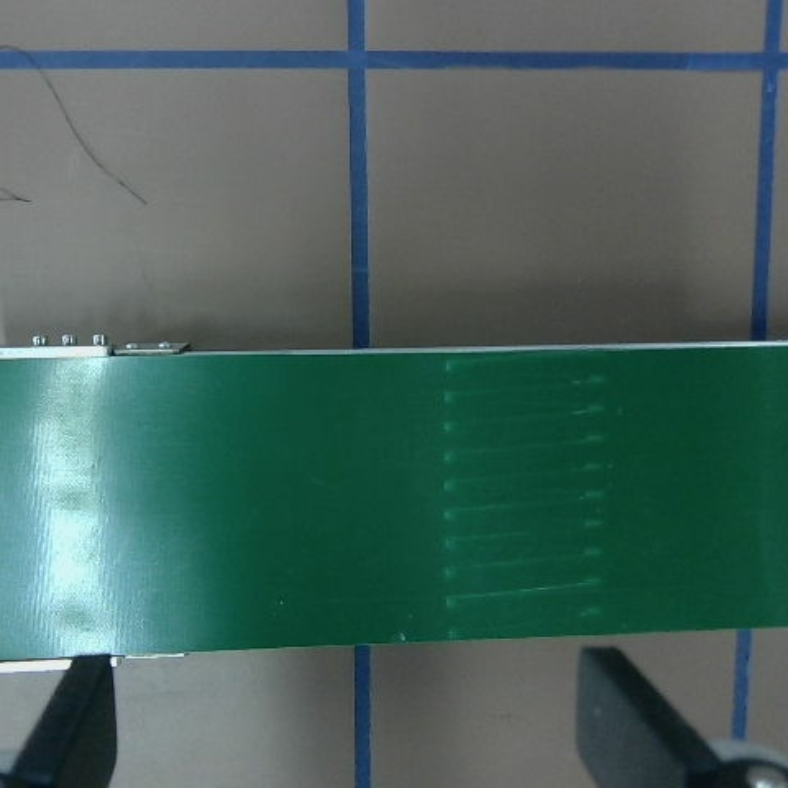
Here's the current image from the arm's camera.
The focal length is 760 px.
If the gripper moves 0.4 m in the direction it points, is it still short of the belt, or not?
no

